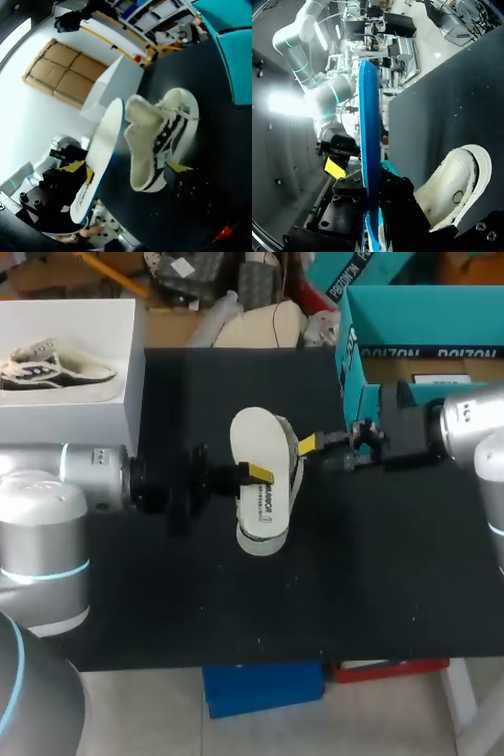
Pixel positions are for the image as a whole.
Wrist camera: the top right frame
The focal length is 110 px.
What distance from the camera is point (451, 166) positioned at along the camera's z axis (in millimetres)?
119

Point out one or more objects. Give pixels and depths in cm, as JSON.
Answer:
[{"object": "insole", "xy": [368, 146], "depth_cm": 7.3}]

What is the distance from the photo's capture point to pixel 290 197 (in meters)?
2.13

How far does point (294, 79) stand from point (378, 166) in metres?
3.81

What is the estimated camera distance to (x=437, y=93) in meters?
0.21

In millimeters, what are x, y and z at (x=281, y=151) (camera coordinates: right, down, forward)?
(-2746, 693, 2200)

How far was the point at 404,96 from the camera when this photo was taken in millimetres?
421

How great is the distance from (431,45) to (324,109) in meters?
1.58

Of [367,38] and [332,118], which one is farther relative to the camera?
[367,38]

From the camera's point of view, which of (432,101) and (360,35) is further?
(360,35)

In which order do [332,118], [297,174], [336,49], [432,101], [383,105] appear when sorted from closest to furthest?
1. [432,101]
2. [332,118]
3. [383,105]
4. [297,174]
5. [336,49]

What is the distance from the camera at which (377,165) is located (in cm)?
7.6

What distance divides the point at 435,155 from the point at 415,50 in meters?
1.98

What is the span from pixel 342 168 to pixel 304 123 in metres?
4.37

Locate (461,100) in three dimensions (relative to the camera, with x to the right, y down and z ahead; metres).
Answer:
(0.142, -0.045, 0.145)

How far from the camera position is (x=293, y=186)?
245.2 cm

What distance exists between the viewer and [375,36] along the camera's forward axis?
1.63 metres

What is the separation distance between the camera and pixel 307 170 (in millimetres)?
3527
